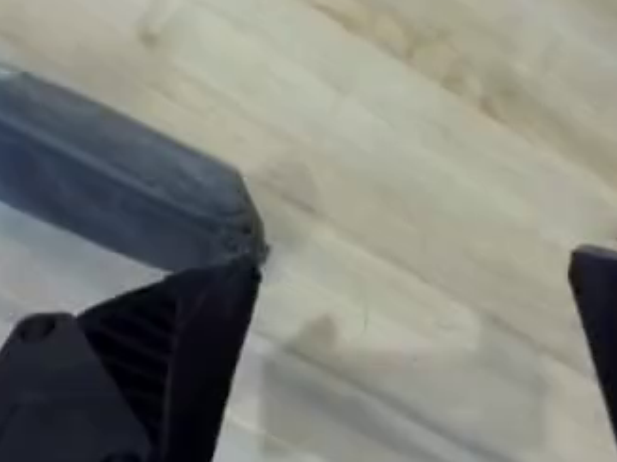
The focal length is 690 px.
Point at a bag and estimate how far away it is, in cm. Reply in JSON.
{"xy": [63, 174], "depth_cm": 38.5}
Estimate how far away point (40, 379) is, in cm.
12.6
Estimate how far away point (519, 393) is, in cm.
49.8
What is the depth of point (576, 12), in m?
0.552
